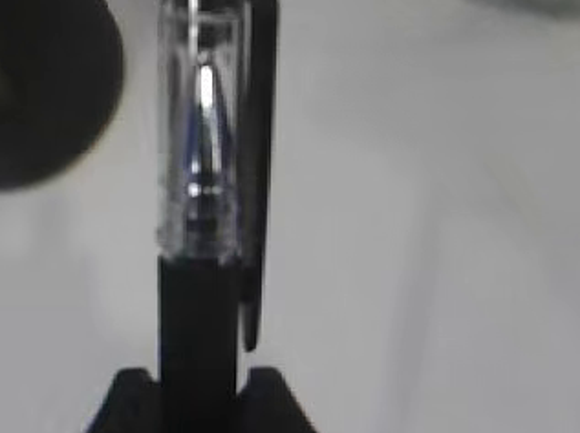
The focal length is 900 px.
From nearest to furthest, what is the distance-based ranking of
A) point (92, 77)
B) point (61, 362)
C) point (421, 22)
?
1. point (92, 77)
2. point (61, 362)
3. point (421, 22)

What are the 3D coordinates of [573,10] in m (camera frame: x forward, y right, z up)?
(0.291, 0.088, 0.065)

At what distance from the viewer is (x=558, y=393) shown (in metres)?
0.260

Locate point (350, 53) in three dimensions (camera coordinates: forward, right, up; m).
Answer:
(0.294, 0.019, 0.053)

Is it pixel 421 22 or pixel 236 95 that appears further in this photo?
pixel 421 22

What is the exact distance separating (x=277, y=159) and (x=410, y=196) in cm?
4.3

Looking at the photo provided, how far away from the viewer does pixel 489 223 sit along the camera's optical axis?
0.904ft

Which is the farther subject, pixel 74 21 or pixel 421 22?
pixel 421 22

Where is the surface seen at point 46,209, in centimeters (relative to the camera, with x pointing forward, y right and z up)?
(28.4, -7.9, 0.2)

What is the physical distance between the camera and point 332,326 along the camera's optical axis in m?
0.269

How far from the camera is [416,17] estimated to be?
296mm

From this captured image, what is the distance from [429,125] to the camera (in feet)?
0.937

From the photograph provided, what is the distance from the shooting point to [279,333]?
26.9cm

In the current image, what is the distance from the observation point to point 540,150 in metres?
0.281

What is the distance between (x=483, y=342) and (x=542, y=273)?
1.06 inches

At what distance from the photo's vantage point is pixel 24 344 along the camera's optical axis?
271 millimetres

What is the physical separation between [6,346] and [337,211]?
111 millimetres

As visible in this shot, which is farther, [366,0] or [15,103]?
[366,0]

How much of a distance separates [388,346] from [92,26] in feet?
0.407

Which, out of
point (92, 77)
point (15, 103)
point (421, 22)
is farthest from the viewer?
point (421, 22)

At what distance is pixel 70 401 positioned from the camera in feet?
0.871

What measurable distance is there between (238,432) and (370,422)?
16.7cm
